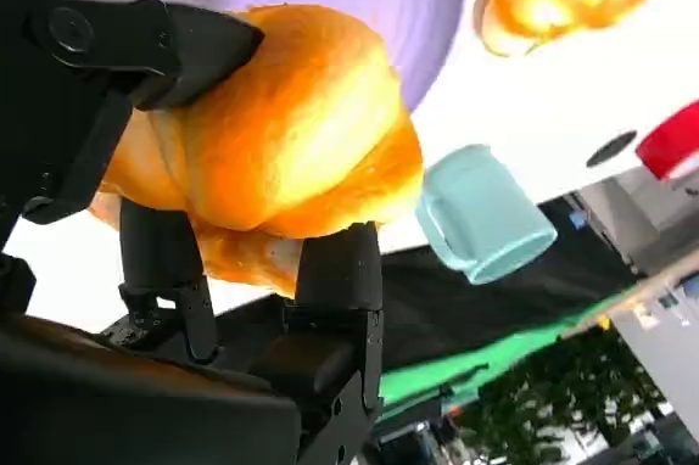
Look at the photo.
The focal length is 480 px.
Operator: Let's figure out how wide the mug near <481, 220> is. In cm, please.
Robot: Somewhere near 8.8 cm.
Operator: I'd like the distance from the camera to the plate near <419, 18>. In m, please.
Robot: About 0.230 m from the camera.
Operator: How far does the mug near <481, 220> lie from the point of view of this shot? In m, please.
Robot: About 0.366 m from the camera.
